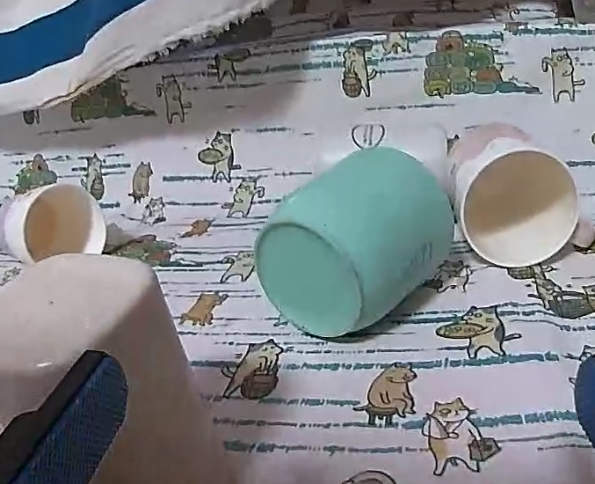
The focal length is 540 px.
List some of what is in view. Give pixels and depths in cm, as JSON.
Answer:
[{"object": "white cup", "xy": [516, 212], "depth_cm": 35.8}, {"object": "mint mug", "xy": [353, 243], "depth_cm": 25.9}]

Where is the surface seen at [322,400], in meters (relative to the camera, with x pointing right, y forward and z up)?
(0.011, 0.255, -0.077)

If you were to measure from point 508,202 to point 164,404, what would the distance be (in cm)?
27.7

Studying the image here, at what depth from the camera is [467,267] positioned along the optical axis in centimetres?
35.4

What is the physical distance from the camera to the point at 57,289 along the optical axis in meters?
0.174

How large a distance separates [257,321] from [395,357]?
0.096 m

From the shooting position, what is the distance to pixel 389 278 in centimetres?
27.5

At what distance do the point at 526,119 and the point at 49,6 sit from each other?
1.662 ft

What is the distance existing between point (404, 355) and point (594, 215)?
271 mm

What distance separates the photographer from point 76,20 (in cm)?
48.3

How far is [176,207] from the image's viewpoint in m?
0.551

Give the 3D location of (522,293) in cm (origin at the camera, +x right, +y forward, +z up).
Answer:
(13.6, 30.7, -3.3)

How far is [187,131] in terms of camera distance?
55.3cm

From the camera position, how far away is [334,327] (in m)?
0.289

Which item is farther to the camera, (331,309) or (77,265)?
(331,309)

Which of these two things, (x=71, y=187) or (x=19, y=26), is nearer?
(x=71, y=187)

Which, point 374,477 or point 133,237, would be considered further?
point 133,237

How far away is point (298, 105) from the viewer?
519 millimetres
